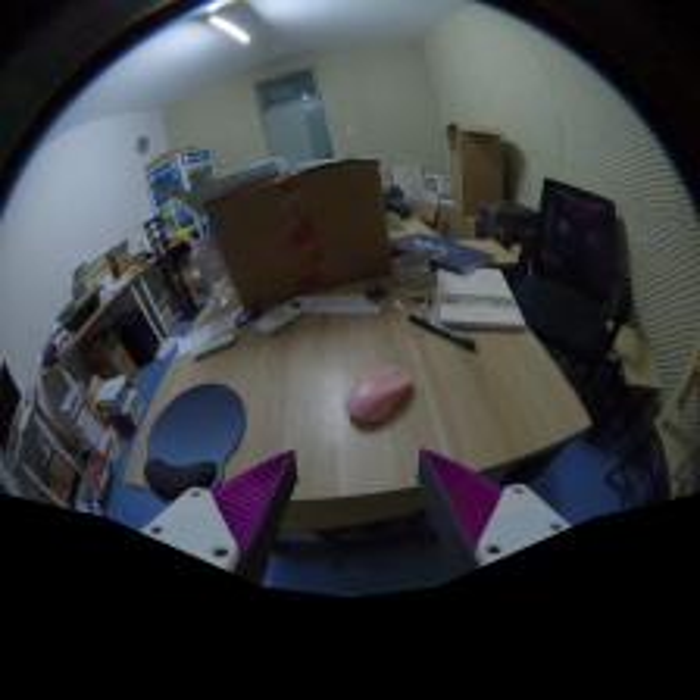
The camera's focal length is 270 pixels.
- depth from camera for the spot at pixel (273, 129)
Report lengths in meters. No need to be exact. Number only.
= 2.70
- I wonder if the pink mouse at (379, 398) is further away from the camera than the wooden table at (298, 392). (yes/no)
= no
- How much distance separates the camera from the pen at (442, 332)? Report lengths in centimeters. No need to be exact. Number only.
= 48
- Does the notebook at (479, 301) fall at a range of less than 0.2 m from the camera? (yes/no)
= no
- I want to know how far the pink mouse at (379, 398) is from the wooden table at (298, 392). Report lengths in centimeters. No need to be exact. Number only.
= 14
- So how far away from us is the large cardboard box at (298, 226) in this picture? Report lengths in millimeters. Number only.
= 581
